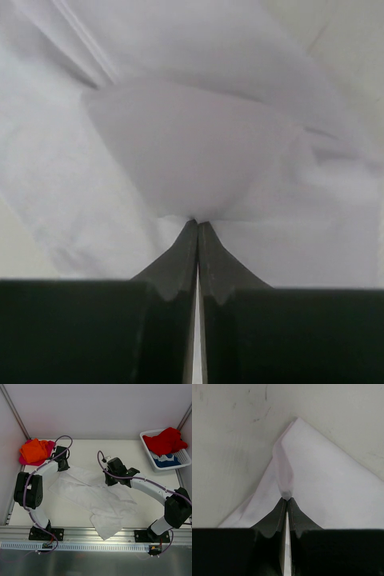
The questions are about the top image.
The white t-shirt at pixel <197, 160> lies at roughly 25.7 centimetres from the camera.
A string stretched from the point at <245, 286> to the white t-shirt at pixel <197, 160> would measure 18.9 centimetres.
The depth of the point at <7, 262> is 30.8 centimetres.
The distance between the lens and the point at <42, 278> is 30.3 centimetres.
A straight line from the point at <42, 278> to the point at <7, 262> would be 4.0 centimetres long.
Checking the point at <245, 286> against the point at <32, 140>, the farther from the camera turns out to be the point at <32, 140>.
